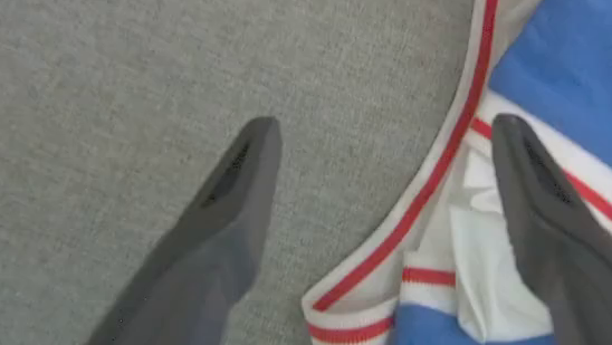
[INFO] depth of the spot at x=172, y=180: 0.17m
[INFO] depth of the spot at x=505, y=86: 0.17m
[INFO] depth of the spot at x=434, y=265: 0.17m
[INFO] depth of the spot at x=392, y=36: 0.18m
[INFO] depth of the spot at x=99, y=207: 0.17m
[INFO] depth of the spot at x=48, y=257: 0.17m
